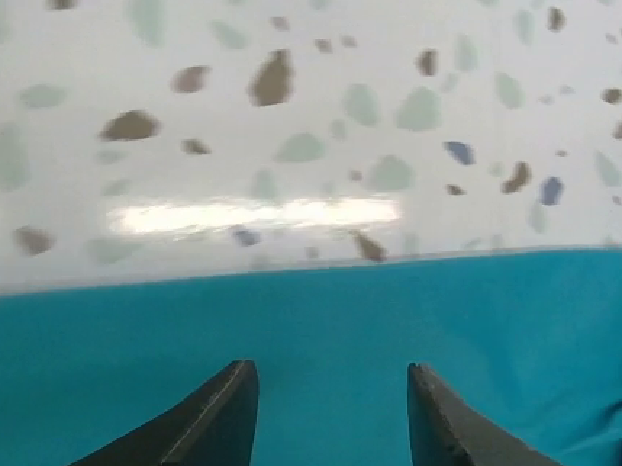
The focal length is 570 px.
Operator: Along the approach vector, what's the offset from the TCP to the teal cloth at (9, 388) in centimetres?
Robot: 1.7
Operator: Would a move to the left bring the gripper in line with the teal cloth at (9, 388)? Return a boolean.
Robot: true
